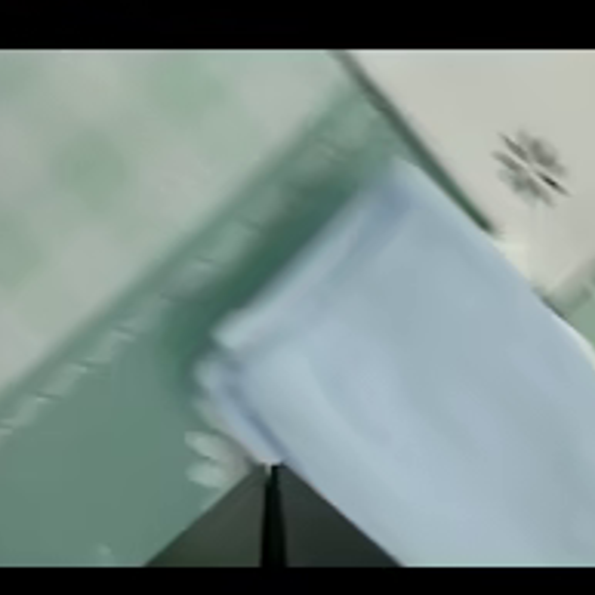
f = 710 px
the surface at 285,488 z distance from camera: 17.2 cm
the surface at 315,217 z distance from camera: 45.0 cm
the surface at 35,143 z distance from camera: 45.5 cm
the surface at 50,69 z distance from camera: 45.4 cm
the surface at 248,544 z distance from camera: 14.0 cm
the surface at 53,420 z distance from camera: 44.1 cm
